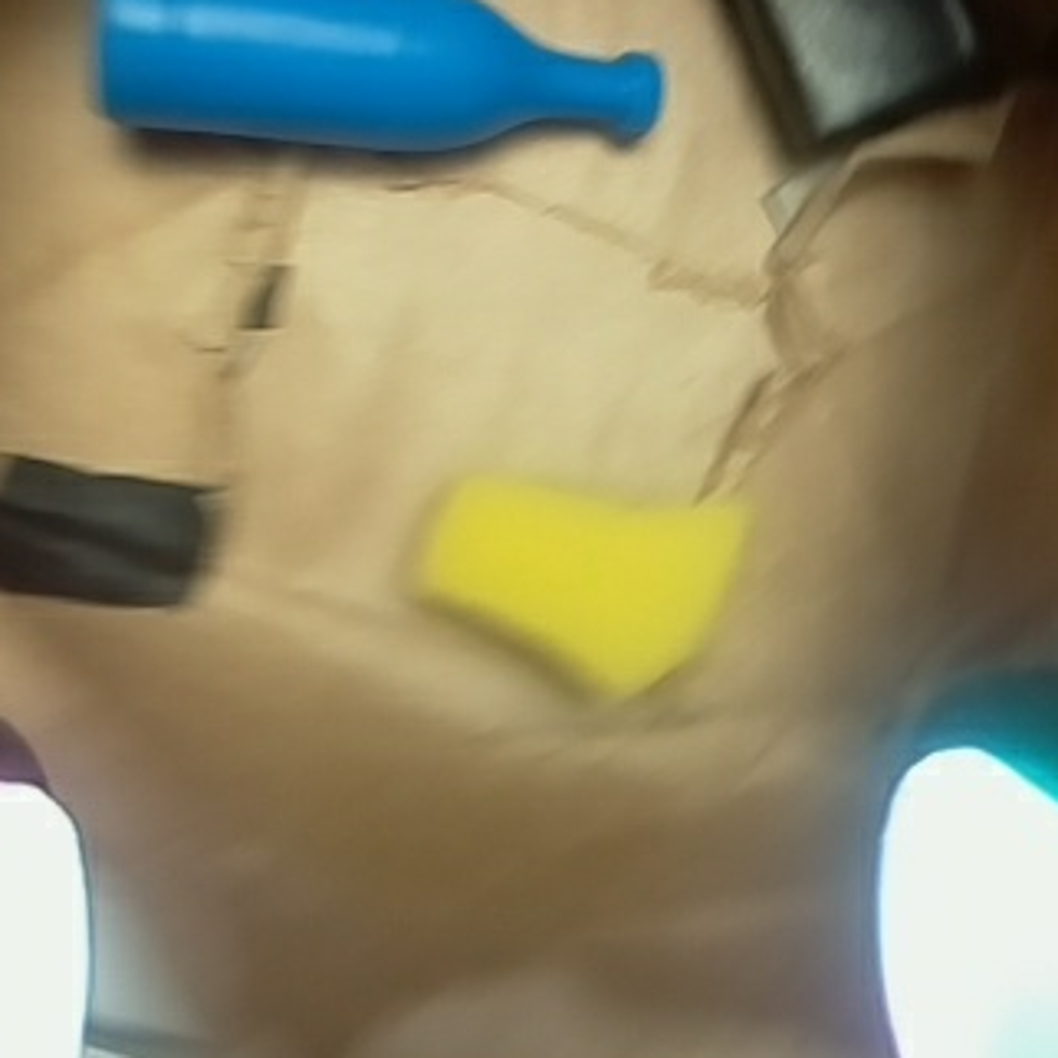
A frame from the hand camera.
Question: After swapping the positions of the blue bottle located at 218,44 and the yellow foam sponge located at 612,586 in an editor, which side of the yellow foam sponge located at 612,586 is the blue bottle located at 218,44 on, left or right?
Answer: right

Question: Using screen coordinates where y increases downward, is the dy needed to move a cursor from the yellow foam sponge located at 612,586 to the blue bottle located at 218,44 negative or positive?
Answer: negative

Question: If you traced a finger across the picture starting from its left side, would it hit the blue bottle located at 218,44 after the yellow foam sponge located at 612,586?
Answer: no

